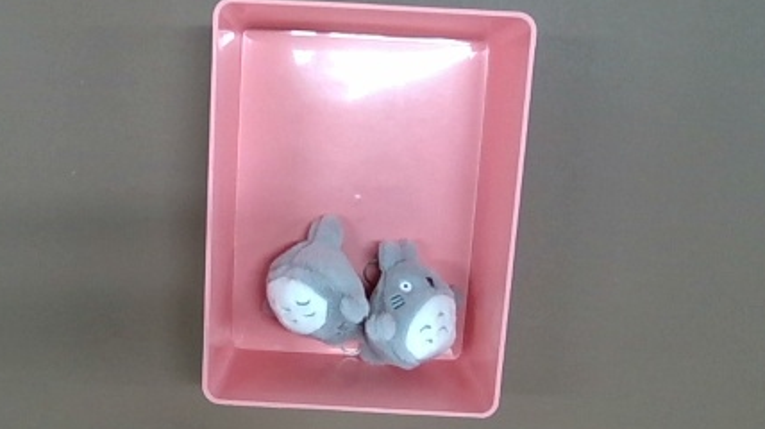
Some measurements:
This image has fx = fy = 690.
**Question:** Suppose a life-size photo of the pink bin at pixel (379, 118) is scaled to the real-world size of the grey plush toy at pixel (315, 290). Does it get enlarged? Return JSON.
**Answer:** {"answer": "no"}

**Question:** Which would take fewer copies to span the length of a table: the grey plush toy or the pink bin at pixel (379, 118)? Return JSON.
**Answer:** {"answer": "the pink bin"}

